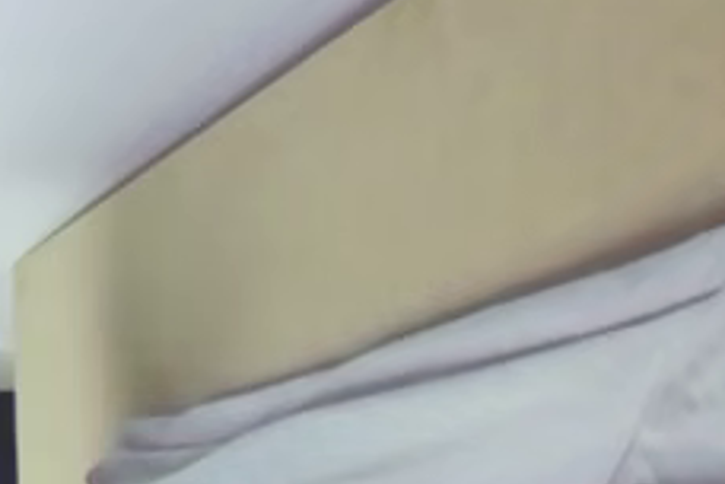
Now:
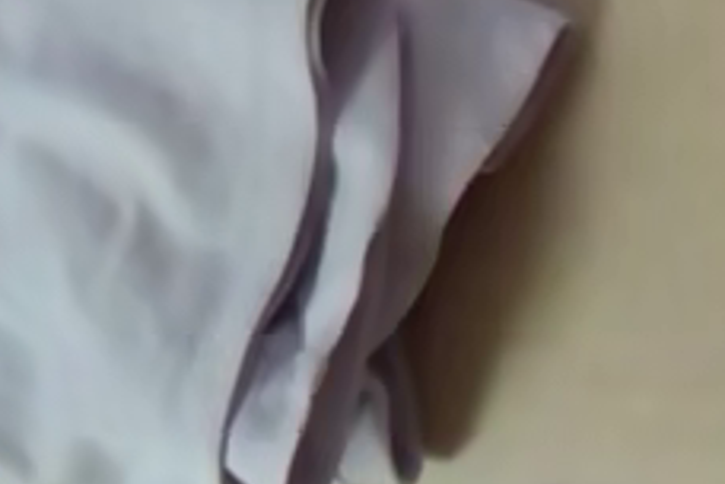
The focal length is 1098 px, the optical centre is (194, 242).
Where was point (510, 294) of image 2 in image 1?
out of view
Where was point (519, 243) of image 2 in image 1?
out of view
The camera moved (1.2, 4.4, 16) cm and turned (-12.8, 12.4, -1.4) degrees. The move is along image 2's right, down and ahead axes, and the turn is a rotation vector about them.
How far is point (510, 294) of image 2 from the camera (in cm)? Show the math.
Match in image 1: out of view, so can't triangulate
Depth by eye: about 23.1 cm
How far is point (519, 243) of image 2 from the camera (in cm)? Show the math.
Match in image 1: out of view, so can't triangulate
Depth by eye: about 22.9 cm
